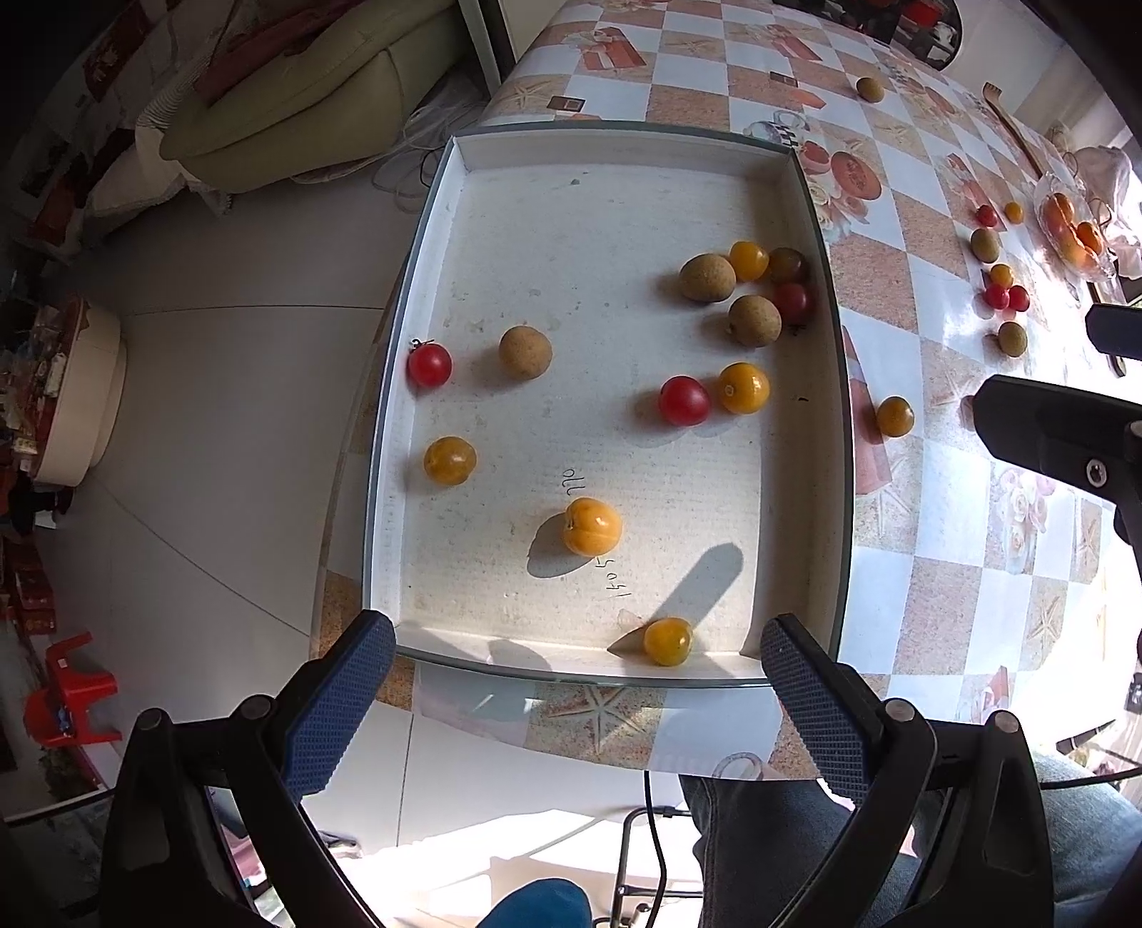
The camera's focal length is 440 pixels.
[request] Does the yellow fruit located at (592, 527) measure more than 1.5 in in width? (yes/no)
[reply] No
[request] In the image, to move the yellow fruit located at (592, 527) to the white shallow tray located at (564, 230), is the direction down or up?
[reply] Up
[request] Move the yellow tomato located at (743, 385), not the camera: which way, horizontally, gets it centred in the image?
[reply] Left
